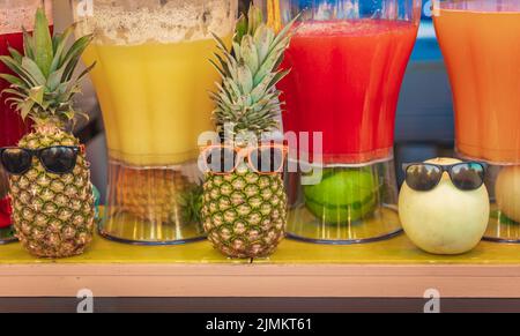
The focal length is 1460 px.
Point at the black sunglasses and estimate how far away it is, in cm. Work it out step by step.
Position in the image: (435, 176)
Opposite edges: (406, 176), (484, 174)
Size in pixels = sqrt((484 - 406)**2 + (176 - 174)**2) = 78 px
True size ~ 13.5 cm
Depth = focal length * true size / size in pixels = 1460 * 13.5 / 78 = 252.7 cm
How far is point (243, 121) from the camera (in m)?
2.476
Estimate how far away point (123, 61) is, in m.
2.560
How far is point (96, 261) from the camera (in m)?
2.542
